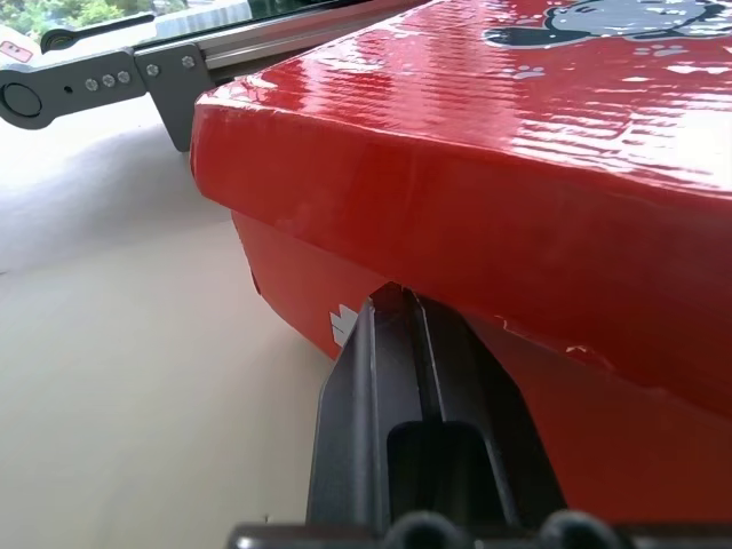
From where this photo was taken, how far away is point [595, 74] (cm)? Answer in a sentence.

Point [595, 74] sits about 9.5 cm away.

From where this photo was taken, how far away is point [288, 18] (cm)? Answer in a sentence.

Point [288, 18] sits about 27.5 cm away.

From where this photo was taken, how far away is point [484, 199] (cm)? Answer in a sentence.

Point [484, 199] sits about 7.2 cm away.

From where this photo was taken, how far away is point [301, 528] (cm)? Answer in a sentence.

Point [301, 528] sits about 5.1 cm away.

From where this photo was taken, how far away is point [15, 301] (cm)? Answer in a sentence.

Point [15, 301] sits about 22.1 cm away.

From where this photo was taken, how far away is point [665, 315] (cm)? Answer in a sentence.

Point [665, 315] sits about 6.5 cm away.

